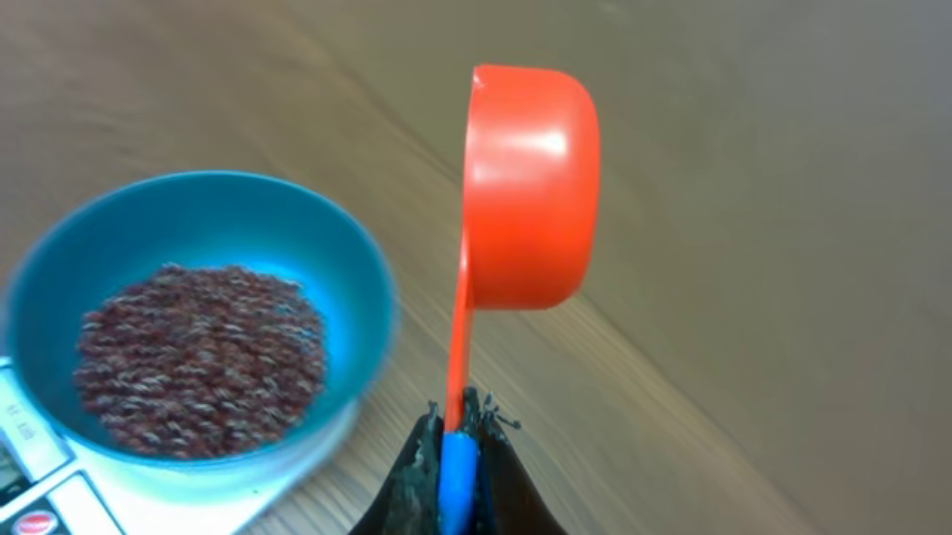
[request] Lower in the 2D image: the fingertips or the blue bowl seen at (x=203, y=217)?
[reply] The fingertips.
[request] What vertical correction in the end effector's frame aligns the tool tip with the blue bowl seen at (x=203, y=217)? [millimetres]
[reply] 23 mm down.
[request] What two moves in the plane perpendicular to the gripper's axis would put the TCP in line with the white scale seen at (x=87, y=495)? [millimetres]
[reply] 190 mm to the left; 130 mm down.
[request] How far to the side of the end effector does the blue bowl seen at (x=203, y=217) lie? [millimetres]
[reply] 163 mm to the left.
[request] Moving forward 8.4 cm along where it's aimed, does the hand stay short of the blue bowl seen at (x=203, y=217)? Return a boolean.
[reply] True
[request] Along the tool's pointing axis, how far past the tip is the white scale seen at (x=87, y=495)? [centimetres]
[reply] 9.4 cm.
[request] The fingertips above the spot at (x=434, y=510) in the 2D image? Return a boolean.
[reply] True.
